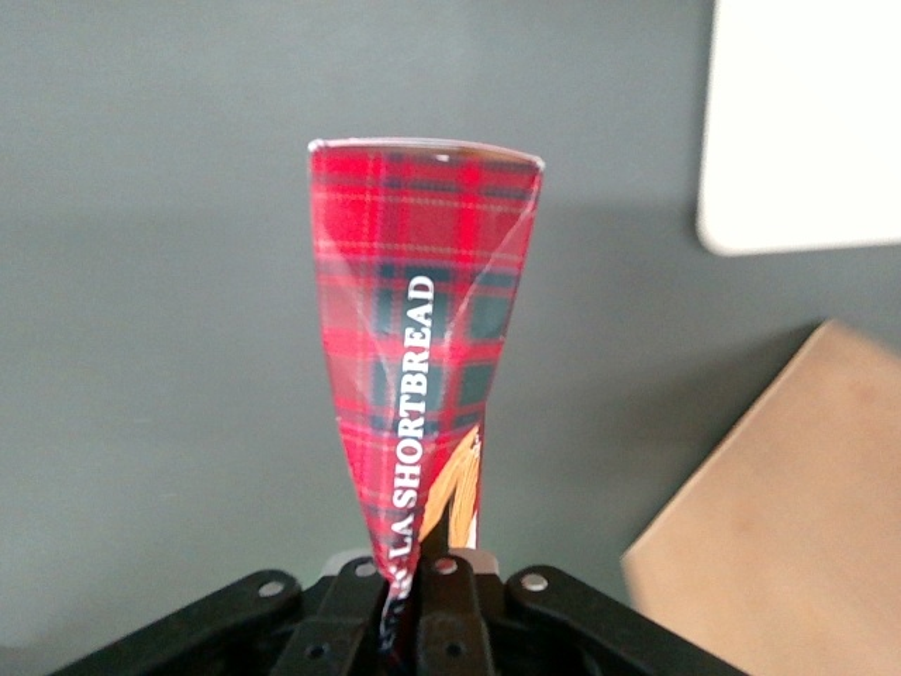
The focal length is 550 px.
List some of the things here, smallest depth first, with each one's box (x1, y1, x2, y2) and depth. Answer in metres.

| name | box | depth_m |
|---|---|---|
| brown cardboard box | [624, 323, 901, 676] | 0.462 |
| white rectangular board | [697, 0, 901, 255] | 0.463 |

